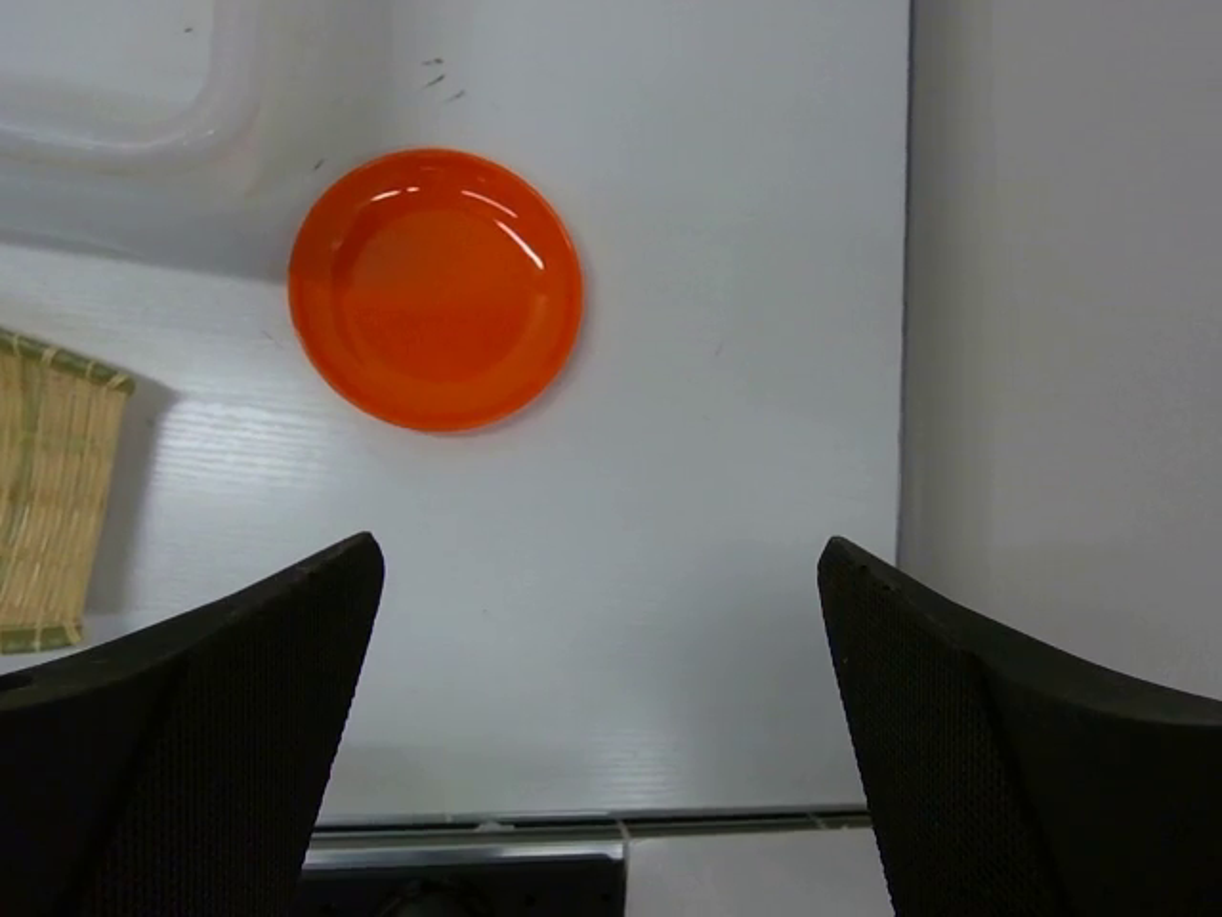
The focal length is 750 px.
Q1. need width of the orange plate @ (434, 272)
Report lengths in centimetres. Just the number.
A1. 15.0

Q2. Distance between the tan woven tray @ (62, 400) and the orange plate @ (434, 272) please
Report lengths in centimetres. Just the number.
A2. 18.3

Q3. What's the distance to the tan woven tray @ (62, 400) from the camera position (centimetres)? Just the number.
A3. 34.2

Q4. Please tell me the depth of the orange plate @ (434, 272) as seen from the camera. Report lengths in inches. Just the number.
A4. 15.9

